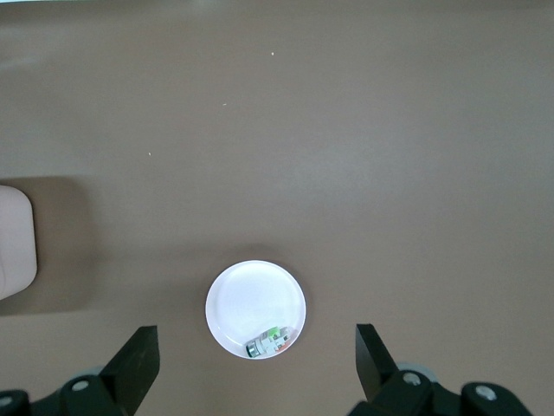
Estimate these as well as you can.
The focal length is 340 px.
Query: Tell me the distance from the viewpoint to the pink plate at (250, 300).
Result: About 62.6 cm from the camera.
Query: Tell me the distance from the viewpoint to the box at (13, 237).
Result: About 56.3 cm from the camera.
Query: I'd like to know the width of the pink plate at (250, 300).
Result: The pink plate at (250, 300): about 18.5 cm.
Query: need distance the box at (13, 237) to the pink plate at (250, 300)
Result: Around 42.1 cm, point to point.
